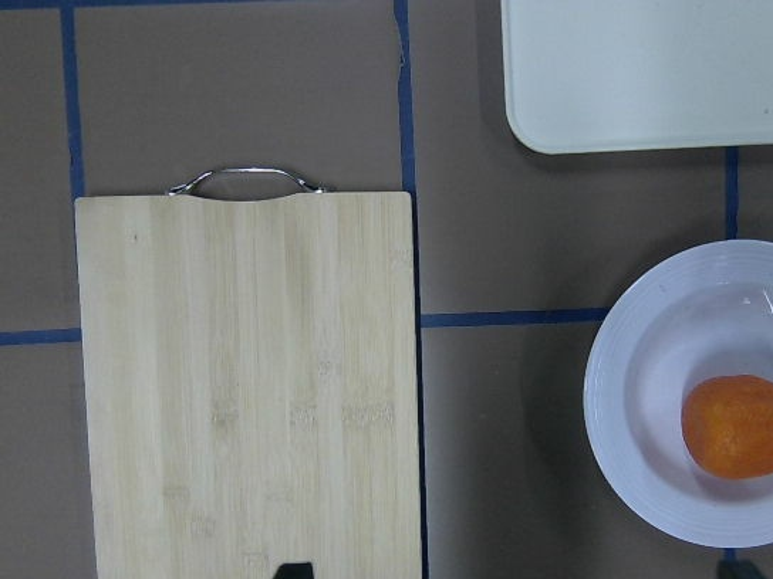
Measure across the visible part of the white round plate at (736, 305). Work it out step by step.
Real size ≈ 22.3 cm
Edge pixels: (715, 545), (754, 241)
Apparent size = √((754 − 715)² + (545 − 241)²) = 306 px
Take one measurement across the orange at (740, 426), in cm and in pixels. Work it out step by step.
Real size ≈ 7.1 cm
Edge pixels: (740, 375), (740, 478)
Apparent size = 478 − 375 = 103 px
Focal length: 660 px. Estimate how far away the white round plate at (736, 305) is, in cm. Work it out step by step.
Depth = focal length × real size / apparent size = 660 × 22.3 / 306 = 48.1 cm
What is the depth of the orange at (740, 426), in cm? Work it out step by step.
Depth = focal length × real size / apparent size = 660 × 7.1 / 103 = 45.5 cm
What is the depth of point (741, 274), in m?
0.469
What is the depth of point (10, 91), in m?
0.471
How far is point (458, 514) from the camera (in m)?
0.505
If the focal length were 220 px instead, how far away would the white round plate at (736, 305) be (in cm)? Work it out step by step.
Depth = focal length × real size / apparent size = 220 × 22.3 / 306 = 16.0 cm
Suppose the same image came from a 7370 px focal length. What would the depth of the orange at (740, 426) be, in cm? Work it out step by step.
Depth = focal length × real size / apparent size = 7370 × 7.1 / 103 = 508.0 cm
